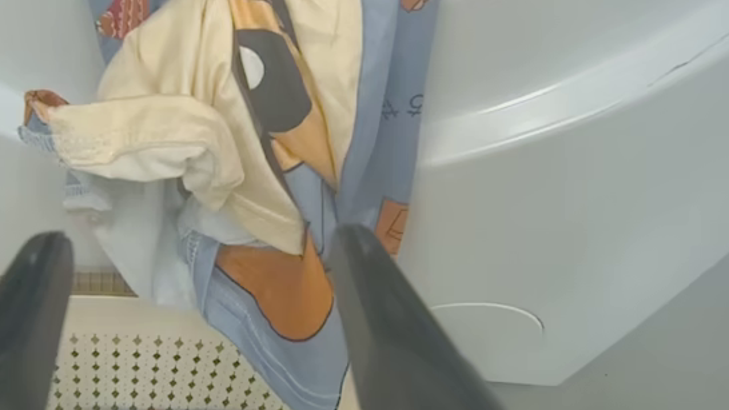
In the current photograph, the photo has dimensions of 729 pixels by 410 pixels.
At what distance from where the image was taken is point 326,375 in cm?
28.7

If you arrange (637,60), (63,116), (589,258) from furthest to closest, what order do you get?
(589,258) → (637,60) → (63,116)

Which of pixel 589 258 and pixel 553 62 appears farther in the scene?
pixel 589 258

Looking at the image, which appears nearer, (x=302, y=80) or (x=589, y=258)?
(x=302, y=80)

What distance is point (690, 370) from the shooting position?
582 mm

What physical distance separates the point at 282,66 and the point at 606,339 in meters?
0.326

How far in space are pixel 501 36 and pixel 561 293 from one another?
7.32 inches

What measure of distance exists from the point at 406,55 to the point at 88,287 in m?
0.207

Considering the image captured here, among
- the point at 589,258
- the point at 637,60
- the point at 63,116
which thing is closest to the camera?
the point at 63,116

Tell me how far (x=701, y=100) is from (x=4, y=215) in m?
0.308

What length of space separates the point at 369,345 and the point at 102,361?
1.097 feet

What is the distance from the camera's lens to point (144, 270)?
0.953 ft

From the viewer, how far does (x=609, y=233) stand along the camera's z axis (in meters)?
0.358

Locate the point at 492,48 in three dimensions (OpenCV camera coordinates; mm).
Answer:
(49, -61, 271)

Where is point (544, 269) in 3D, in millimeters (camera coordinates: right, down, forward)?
(91, 33, 381)

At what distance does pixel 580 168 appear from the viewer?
1.029 feet

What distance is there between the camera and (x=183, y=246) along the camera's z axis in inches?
11.64

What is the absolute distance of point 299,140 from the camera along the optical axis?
22.8cm

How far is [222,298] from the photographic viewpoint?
300 mm

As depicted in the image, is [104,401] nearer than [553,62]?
No

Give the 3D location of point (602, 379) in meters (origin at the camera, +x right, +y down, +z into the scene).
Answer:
(0.170, 0.128, 0.551)

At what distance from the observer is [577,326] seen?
440 mm
